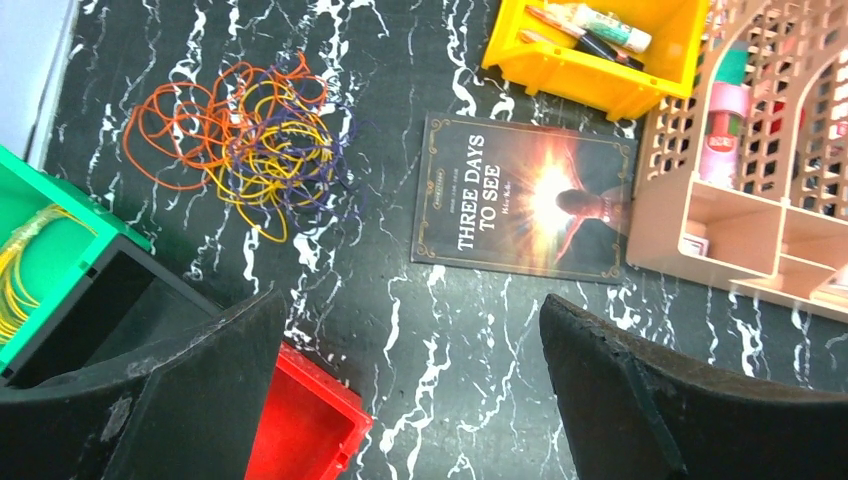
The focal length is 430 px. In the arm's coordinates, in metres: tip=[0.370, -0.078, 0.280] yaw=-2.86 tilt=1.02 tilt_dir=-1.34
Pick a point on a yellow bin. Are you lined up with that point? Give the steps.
Yellow bin: at (546, 67)
Going straight down, the gripper lands at: (392, 300)
Offset right in the image ~ 0.137 m
Offset up in the image ~ 0.209 m
Image right, in the arm's axes = (cos(yaw), sin(yaw)) = (cos(-2.86), sin(-2.86)) = (-0.961, -0.278)
Image up, in the arm's axes = (-sin(yaw), cos(yaw)) = (0.278, -0.961)
Move = offset right * image right + offset up * image up = 0.137 * (-0.961, -0.278) + 0.209 * (0.278, -0.961) = (-0.074, -0.239) m
New position = tip + move = (0.370, -0.078) + (-0.074, -0.239) = (0.296, -0.317) m
Length of the move = sqrt((-0.074)**2 + (-0.239)**2) = 0.250 m
Lined up (within 0.02 m)? 0.250 >= 0.02, so no
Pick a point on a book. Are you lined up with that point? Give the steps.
Book: at (522, 202)
Going straight down, the gripper lands at: (392, 300)
Offset right in the image ~ 0.125 m
Offset up in the image ~ 0.095 m
Image right, in the arm's axes = (cos(yaw), sin(yaw)) = (cos(-2.86), sin(-2.86)) = (-0.961, -0.278)
Image up, in the arm's axes = (-sin(yaw), cos(yaw)) = (0.278, -0.961)
Move = offset right * image right + offset up * image up = 0.125 * (-0.961, -0.278) + 0.095 * (0.278, -0.961) = (-0.094, -0.126) m
New position = tip + move = (0.370, -0.078) + (-0.094, -0.126) = (0.276, -0.204) m
Length of the move = sqrt((-0.094)**2 + (-0.126)**2) = 0.157 m
Lined up (within 0.02 m)? 0.157 >= 0.02, so no
